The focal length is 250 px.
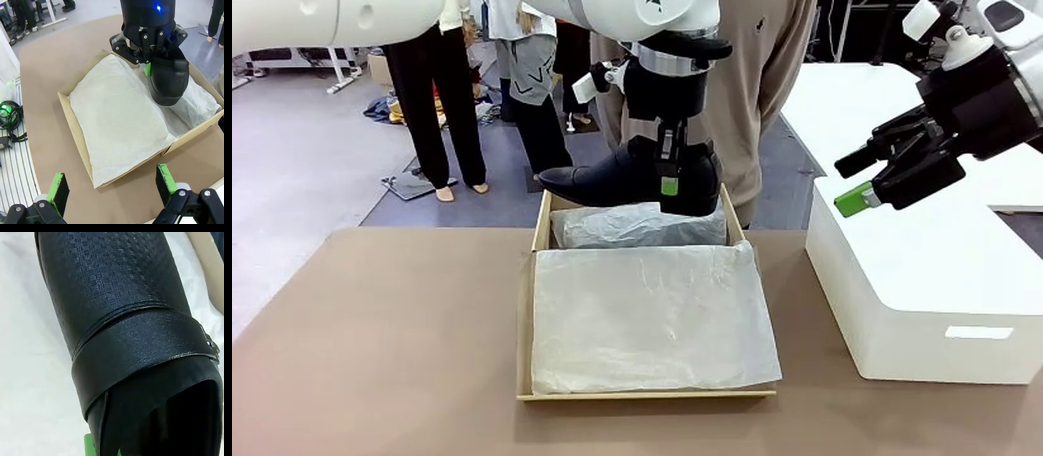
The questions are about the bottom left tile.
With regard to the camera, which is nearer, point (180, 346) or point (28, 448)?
point (180, 346)

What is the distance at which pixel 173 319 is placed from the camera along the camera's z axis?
98mm

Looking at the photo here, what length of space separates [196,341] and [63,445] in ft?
0.837

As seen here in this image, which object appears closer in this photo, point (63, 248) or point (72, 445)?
point (63, 248)

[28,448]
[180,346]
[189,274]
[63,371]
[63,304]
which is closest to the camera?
[180,346]

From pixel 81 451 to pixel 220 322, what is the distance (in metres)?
0.242

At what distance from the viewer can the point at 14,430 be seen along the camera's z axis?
0.318m

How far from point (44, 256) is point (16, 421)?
0.851ft

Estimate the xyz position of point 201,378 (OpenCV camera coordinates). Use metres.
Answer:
(0.034, 0.012, 0.090)

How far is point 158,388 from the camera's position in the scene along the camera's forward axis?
3.46 inches

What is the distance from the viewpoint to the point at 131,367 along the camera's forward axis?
0.089 meters

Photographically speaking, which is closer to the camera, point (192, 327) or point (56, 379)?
point (192, 327)

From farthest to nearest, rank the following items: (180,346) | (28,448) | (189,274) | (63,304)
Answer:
(28,448) > (189,274) > (63,304) > (180,346)

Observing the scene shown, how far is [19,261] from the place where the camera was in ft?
0.688

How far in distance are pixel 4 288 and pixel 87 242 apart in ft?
0.491

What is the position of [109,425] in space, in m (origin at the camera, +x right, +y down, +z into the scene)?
(-0.001, 0.030, 0.091)

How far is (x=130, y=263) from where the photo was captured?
10.5cm

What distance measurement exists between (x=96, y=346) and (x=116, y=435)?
0.036m

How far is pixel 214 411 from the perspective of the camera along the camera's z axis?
10.7cm

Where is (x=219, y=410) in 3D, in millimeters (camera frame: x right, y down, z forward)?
(50, 30, 106)

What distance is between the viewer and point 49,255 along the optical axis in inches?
4.60

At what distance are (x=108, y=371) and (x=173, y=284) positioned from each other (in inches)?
2.06

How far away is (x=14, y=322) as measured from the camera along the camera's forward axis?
239 mm
